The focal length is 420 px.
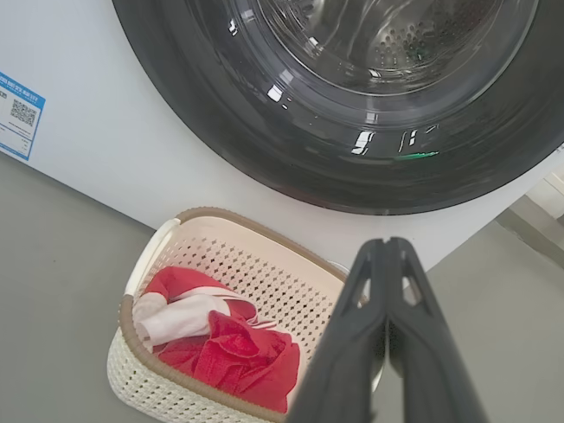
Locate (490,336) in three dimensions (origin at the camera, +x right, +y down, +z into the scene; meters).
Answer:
(0.533, 0.329, 0.992)

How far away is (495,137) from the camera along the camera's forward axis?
429 mm

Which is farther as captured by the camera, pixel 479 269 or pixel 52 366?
pixel 479 269

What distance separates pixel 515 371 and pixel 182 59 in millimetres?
1000

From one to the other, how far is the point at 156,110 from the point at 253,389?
34.2 cm

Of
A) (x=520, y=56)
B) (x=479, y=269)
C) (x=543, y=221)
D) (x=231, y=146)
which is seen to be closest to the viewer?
(x=520, y=56)

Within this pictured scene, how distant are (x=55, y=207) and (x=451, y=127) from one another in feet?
1.771

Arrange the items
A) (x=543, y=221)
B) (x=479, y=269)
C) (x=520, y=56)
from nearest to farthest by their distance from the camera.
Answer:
1. (x=520, y=56)
2. (x=479, y=269)
3. (x=543, y=221)

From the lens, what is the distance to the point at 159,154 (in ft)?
1.912

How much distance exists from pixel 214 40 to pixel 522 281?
1294 mm

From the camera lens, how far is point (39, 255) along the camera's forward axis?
59.8 centimetres

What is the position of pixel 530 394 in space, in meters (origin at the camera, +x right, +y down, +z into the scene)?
(0.606, 0.458, 0.921)

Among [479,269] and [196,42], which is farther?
[479,269]

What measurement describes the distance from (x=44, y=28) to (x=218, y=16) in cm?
19.9

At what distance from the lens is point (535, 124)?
0.403m

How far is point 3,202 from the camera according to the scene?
24.55 inches

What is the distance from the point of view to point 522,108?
0.404 metres

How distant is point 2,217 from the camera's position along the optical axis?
0.609 meters

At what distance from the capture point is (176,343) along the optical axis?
1.710 ft

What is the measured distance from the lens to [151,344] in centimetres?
49.8

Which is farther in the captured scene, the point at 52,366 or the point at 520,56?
the point at 52,366

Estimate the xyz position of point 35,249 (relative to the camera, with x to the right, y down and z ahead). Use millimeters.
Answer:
(-299, 48, 601)

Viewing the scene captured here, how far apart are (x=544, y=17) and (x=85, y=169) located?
0.587 metres
